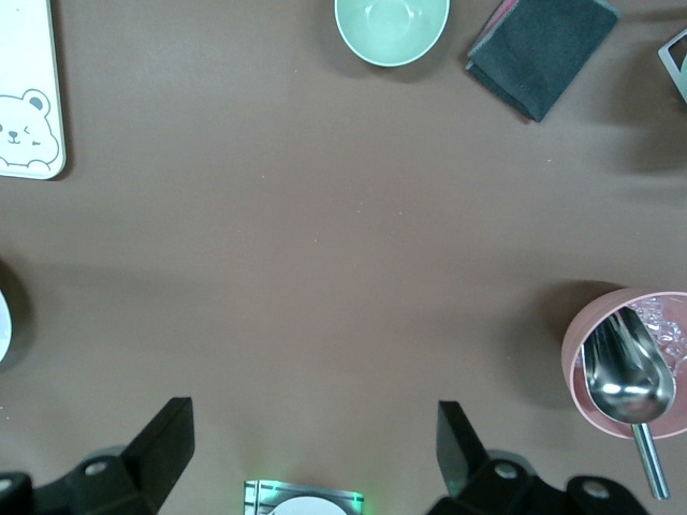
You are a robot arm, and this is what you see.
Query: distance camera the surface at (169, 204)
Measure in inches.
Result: 21.7 inches
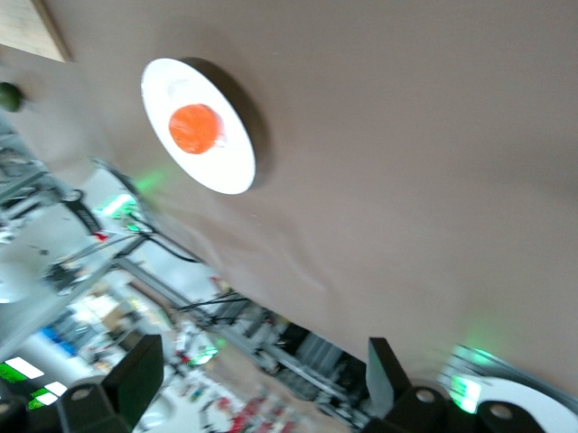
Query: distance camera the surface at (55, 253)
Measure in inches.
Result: 32.1 inches
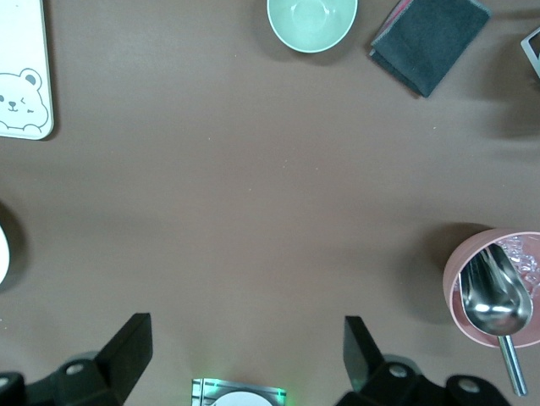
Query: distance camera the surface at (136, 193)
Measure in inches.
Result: 22.4 inches
